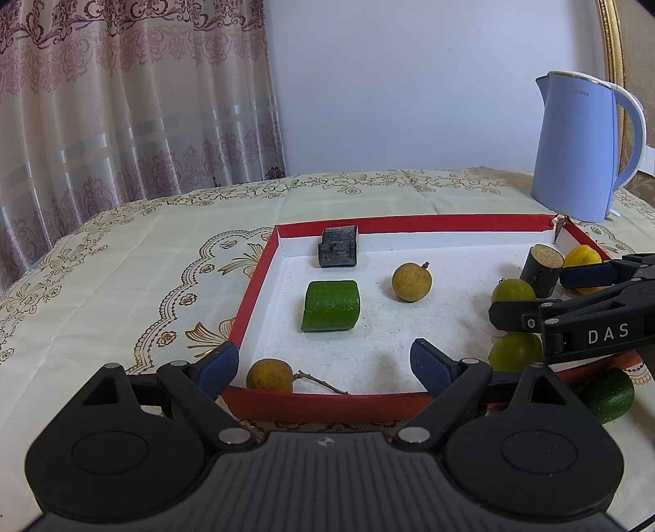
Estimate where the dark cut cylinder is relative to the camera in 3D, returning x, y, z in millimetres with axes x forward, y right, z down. (201, 176, -7)
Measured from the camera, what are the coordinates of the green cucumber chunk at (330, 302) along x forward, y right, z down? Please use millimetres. (196, 3, 20)
